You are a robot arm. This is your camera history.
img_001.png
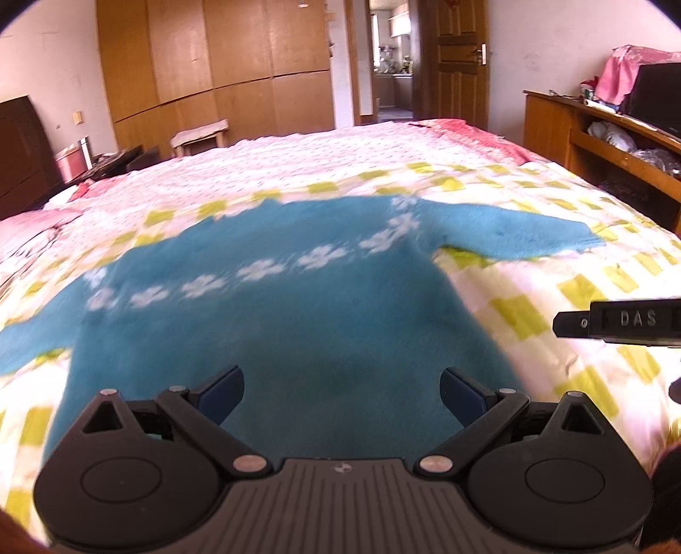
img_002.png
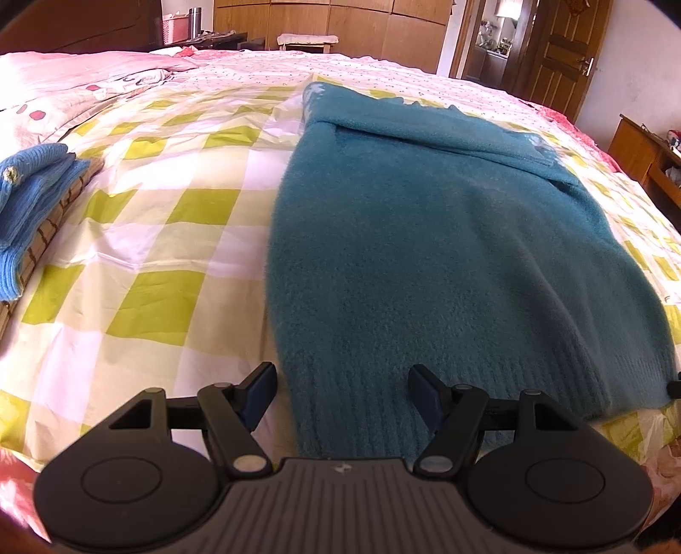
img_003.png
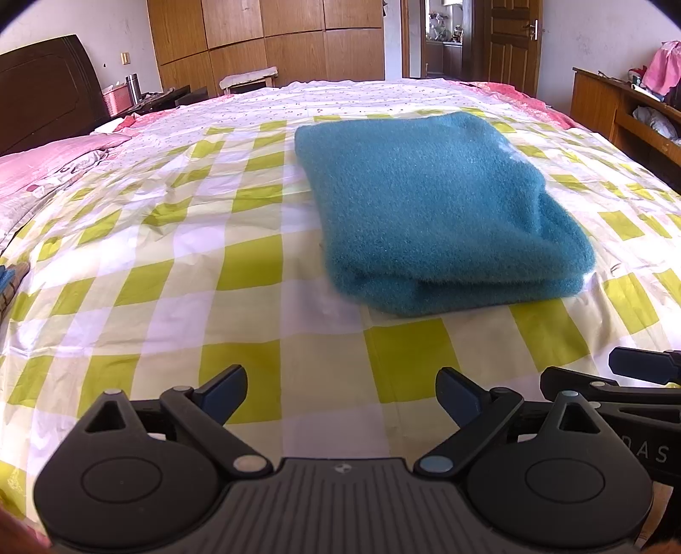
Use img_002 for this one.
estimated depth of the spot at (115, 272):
0.18 meters
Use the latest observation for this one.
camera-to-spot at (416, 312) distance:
0.21 meters
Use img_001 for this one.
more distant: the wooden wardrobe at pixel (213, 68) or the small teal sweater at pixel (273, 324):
the wooden wardrobe
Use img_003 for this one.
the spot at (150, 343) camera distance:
0.20 meters
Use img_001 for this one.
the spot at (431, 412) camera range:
0.21 meters
